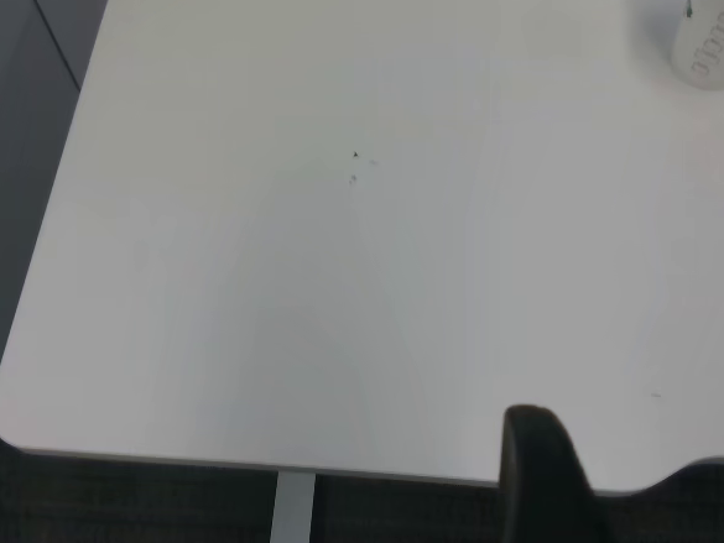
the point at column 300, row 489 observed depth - 1184 millimeters
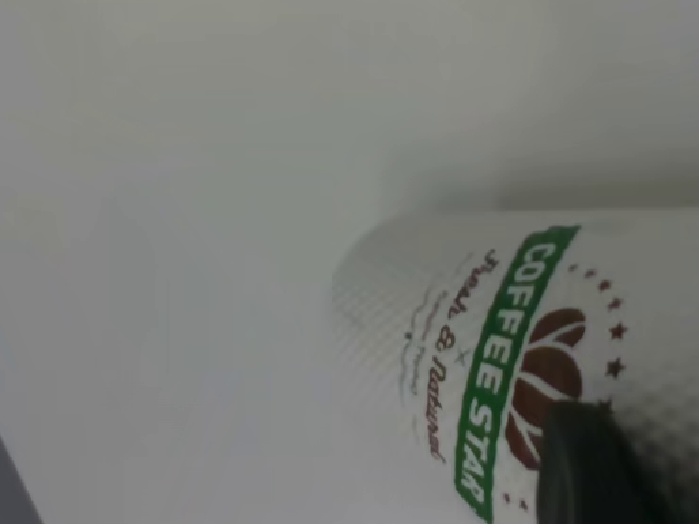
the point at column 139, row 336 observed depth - 380 millimeters
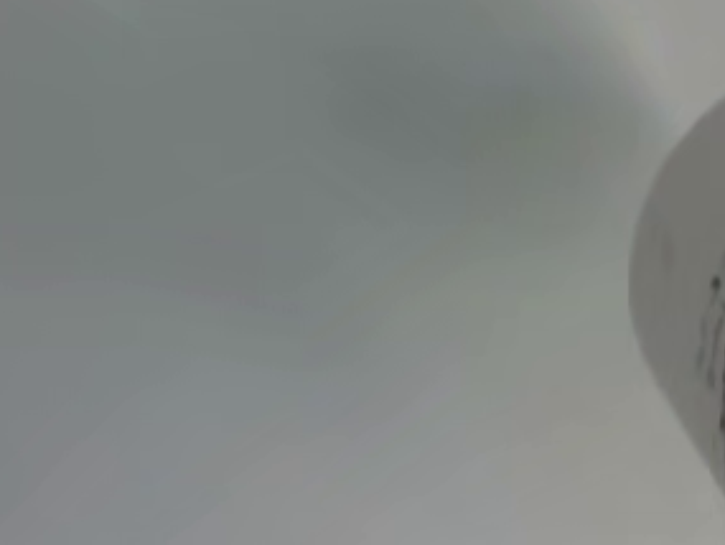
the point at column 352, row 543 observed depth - 321 millimeters
